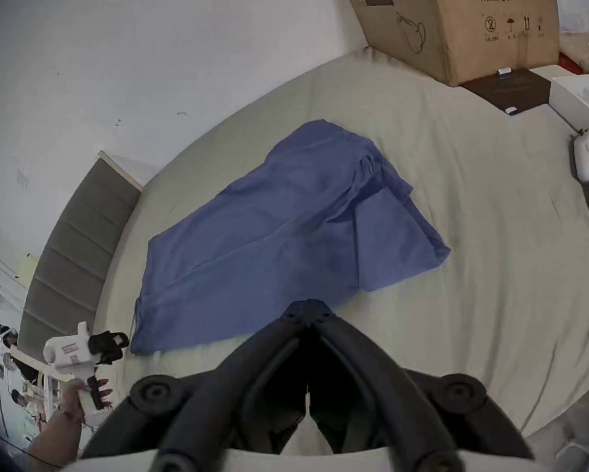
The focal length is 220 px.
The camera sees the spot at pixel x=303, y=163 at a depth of 40.5 centimeters.
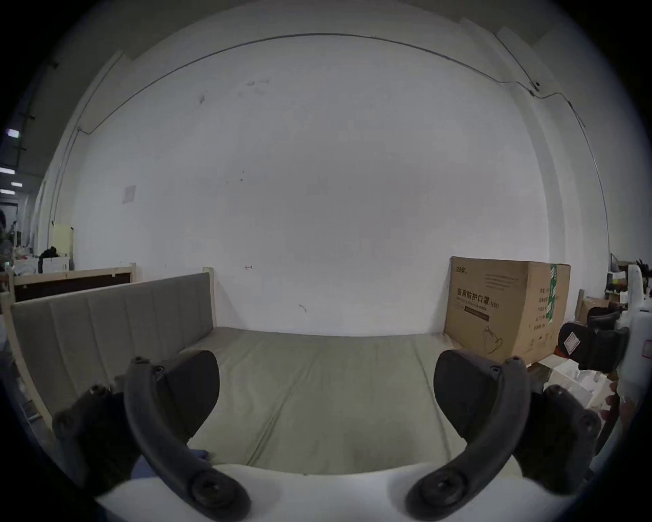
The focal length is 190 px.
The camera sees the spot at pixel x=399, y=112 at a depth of 102.4 centimeters.
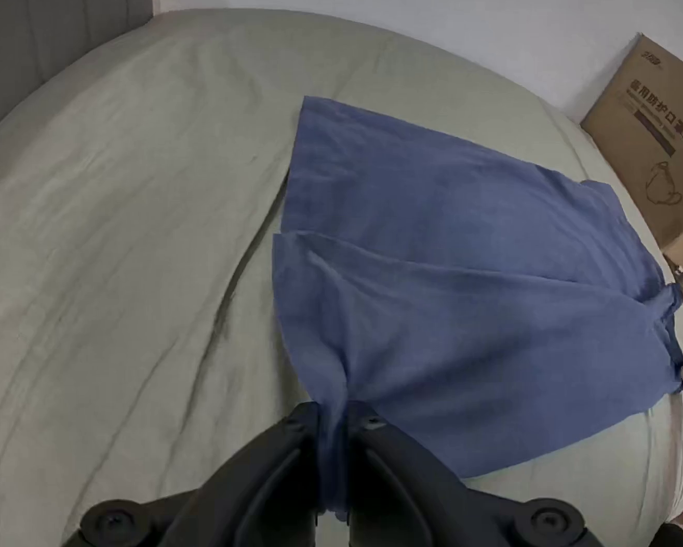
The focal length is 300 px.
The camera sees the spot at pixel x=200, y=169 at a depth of 22.3 centimeters.
